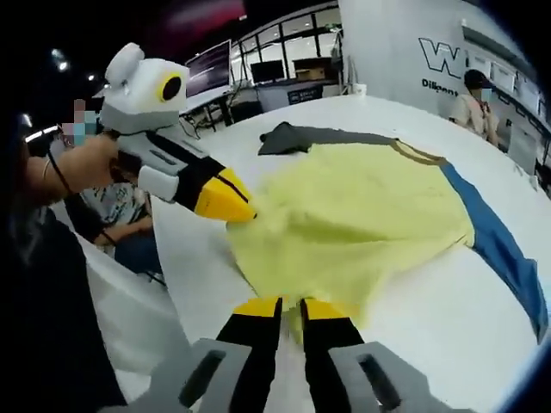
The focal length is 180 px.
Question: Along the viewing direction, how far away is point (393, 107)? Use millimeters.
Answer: 618

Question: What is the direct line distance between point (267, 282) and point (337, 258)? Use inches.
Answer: 2.7

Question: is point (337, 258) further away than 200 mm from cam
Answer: Nope.

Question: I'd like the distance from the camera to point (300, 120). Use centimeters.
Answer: 51.8

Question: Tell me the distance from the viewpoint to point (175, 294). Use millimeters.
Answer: 166

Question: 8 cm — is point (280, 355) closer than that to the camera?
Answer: Nope.

